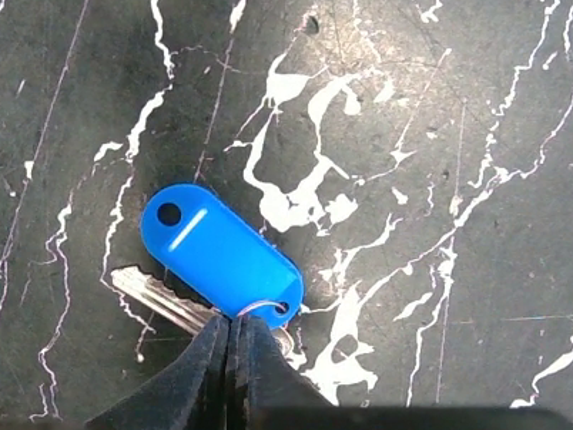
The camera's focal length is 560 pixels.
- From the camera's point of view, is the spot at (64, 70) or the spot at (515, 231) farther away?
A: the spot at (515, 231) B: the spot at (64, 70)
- A
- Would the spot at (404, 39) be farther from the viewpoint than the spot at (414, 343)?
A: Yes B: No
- B
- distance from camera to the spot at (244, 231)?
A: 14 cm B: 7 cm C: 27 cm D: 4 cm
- A
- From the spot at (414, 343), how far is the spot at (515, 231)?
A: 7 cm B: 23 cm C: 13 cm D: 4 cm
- D
